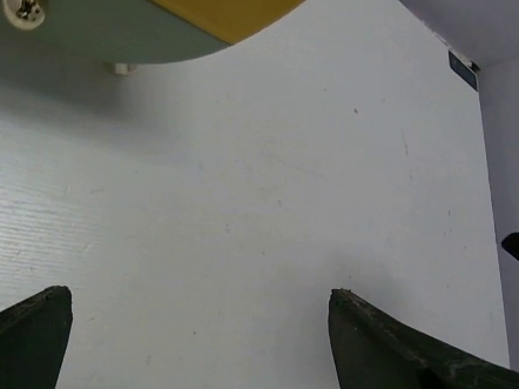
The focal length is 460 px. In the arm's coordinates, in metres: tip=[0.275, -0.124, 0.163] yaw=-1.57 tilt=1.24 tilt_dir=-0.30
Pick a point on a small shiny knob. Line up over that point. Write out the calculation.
Small shiny knob: at (24, 0)
Spot straight below the gripper: (27, 324)
Offset right in the picture ≈ -0.042 m
Offset up in the picture ≈ 0.149 m
Picture right, in the arm's axes = (cos(yaw), sin(yaw)) = (cos(-1.57), sin(-1.57)) = (0.001, -1.000)
Picture up, in the arm's axes = (-sin(yaw), cos(yaw)) = (1.000, 0.001)
Move = offset right × picture right + offset up × picture up = -0.042 × (0.001, -1.000) + 0.149 × (1.000, 0.001) = (0.149, 0.042) m
New position = tip + move = (0.275, -0.124) + (0.149, 0.042) = (0.424, -0.082) m
Distance to move = √(0.149² + 0.042²) = 0.155 m
Lined up before the move (within 0.02 m)? 0.155 ≥ 0.02, so no
